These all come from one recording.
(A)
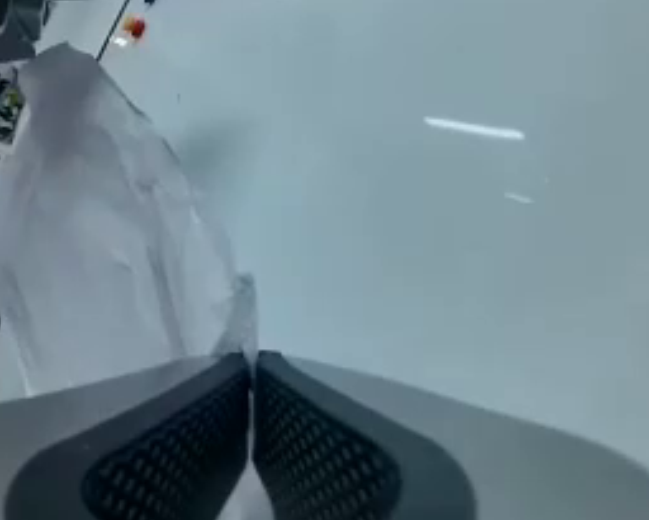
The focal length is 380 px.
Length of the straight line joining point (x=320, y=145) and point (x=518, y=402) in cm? 12.4cm
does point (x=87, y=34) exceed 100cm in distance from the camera yes
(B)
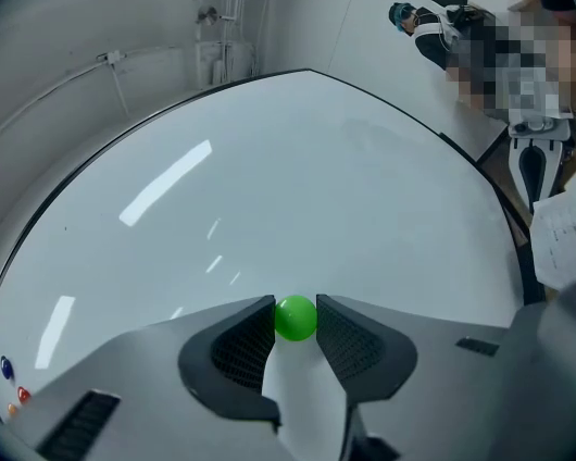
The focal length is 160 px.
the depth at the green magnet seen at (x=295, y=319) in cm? 11.1cm
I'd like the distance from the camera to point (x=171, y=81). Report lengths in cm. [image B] 95.1cm
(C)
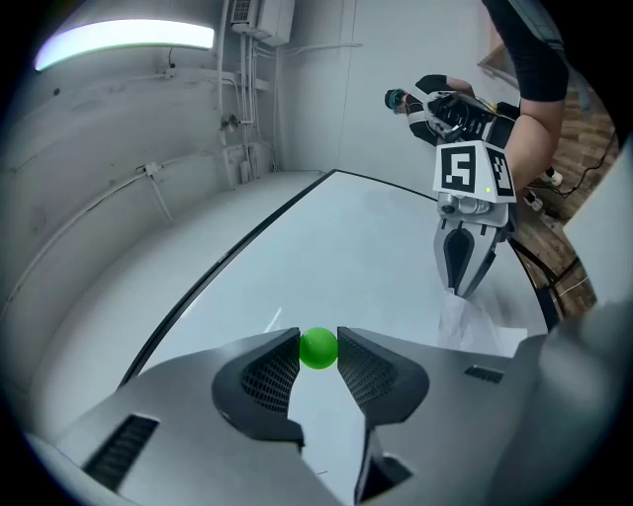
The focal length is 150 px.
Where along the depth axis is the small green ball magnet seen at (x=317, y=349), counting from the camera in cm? 10.0cm
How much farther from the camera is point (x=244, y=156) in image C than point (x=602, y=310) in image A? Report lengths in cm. 143.0cm
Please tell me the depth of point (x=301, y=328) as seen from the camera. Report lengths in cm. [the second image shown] 11.0cm
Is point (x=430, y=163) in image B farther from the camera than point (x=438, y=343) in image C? yes
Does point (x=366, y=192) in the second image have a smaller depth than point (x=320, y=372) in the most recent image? no
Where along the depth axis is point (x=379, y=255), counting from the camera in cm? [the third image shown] 26.6cm
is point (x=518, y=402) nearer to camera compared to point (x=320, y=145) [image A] yes
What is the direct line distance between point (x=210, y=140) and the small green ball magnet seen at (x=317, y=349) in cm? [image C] 191.4cm
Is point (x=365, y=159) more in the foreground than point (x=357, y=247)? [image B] no
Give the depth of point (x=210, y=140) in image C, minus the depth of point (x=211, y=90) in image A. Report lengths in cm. 86.9cm
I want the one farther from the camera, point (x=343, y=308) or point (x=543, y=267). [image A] point (x=343, y=308)
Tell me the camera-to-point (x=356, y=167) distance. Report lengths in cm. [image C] 179.5cm
